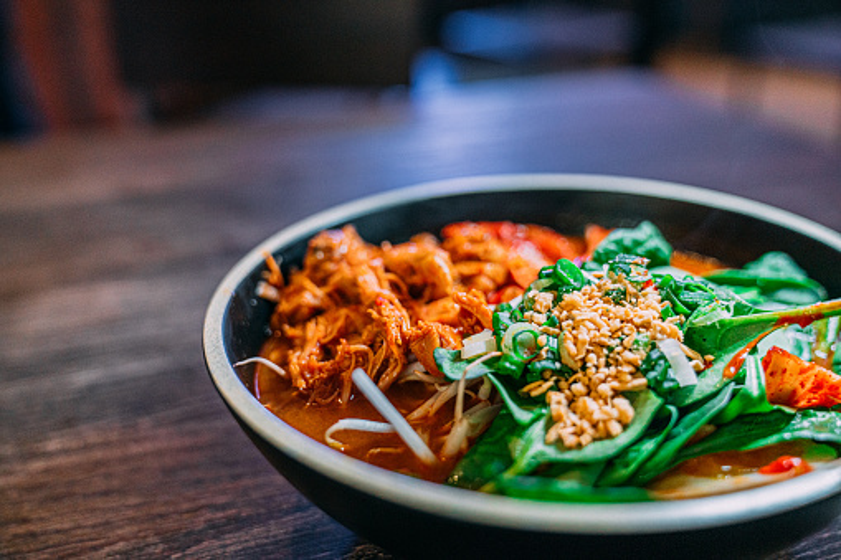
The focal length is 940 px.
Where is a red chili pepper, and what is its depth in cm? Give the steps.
Pixel: (787, 466)
Opposite edges: (760, 469), (810, 465)
Span in pixels = √((810 - 760)² + (469 - 465)²) = 50 px
True span ≈ 1.3 cm
Depth = focal length · true span / span in pixels = 940 · 1.3 / 50 = 24.4 cm
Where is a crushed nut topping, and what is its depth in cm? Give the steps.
Pixel: (598, 357)
Opposite edges: (569, 446), (625, 278)
Span in pixels = √((625 - 569)² + (446 - 278)²) = 177 px
True span ≈ 5.1 cm
Depth = focal length · true span / span in pixels = 940 · 5.1 / 177 = 27.1 cm
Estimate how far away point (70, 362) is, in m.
0.422
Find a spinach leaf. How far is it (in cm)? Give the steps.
Pixel: (585, 455)
Opposite edges: (503, 474), (661, 405)
Span in pixels = √((661 - 503)² + (474 - 405)²) = 172 px
True span ≈ 4.7 cm
Depth = focal length · true span / span in pixels = 940 · 4.7 / 172 = 25.7 cm
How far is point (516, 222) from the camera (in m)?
0.429
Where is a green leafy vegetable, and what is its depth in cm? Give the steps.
Pixel: (772, 281)
Opposite edges: (707, 275), (825, 289)
Span in pixels = √((825 - 707)² + (289 - 275)²) = 119 px
True span ≈ 4.3 cm
Depth = focal length · true span / span in pixels = 940 · 4.3 / 119 = 34.0 cm
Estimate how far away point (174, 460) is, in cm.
35.2
